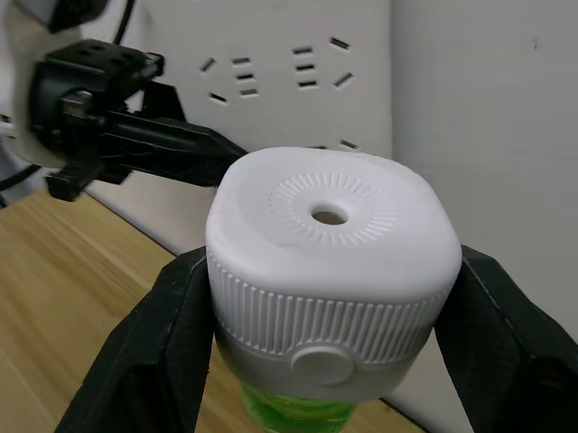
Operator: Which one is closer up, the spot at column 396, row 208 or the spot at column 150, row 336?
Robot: The spot at column 150, row 336.
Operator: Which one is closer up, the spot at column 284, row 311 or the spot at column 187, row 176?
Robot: The spot at column 284, row 311.
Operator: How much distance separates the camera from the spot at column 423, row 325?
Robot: 2.9 inches.
